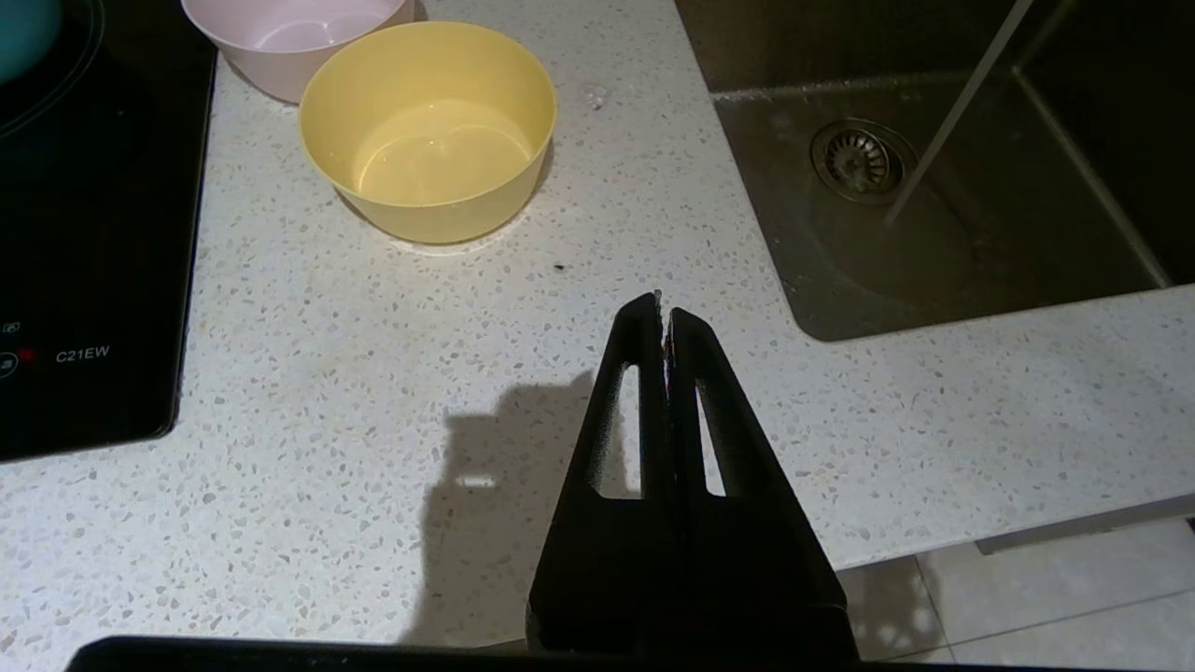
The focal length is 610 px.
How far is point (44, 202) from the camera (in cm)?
30.3
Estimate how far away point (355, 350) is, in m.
0.28
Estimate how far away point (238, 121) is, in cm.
33.8
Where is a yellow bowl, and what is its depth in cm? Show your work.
Pixel: (430, 131)
Edge pixels: (354, 42), (521, 208)
Size in the image = sqrt((521 - 354)^2 + (208 - 42)^2) = 235 px
Real size ≈ 12.1 cm
Depth = focal length * real size / size in the image = 610 * 12.1 / 235 = 31.4 cm
